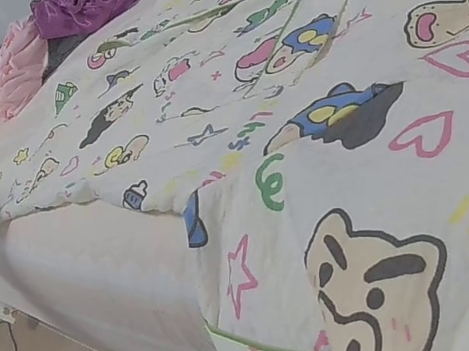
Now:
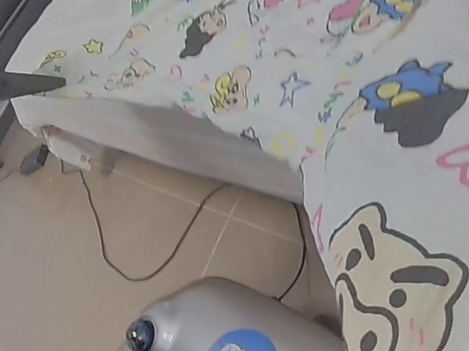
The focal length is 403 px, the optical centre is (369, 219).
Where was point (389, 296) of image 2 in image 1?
moved
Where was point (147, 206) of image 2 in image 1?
out of view
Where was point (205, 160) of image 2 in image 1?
[92, 334]
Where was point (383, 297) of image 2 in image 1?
moved
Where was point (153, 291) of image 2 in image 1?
out of view
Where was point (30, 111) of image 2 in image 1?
out of view
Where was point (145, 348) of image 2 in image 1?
out of view
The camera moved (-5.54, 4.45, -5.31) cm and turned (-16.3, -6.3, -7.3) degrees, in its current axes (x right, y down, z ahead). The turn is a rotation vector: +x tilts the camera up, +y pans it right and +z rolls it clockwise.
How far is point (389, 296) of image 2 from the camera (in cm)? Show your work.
Same point in image 1: it moved, so can't triangulate
Estimated depth ≈ 9.1 cm
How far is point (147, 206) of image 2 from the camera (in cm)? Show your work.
Same point in image 1: out of view, so can't triangulate
Estimated depth ≈ 95.9 cm
